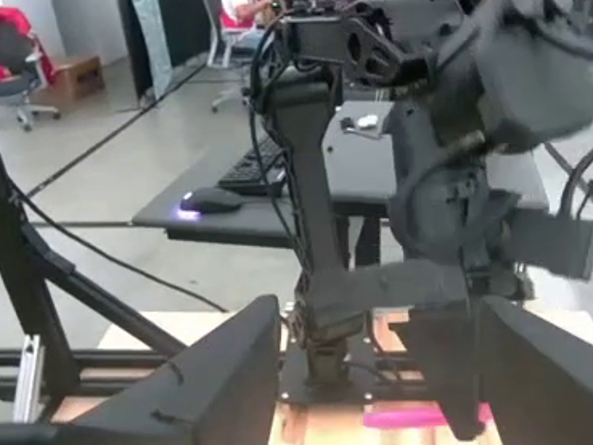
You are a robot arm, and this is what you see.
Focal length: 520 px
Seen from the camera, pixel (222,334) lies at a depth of 8.4 cm.
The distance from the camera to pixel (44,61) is 517.3 cm.
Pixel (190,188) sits 113.3 cm from the camera.
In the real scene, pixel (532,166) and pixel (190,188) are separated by 69.7 cm, point to point.
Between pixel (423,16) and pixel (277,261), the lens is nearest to pixel (423,16).
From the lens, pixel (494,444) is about 59.6 cm away.
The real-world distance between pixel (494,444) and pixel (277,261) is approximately 206.0 cm.
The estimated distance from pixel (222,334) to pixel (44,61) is 584.1 cm.
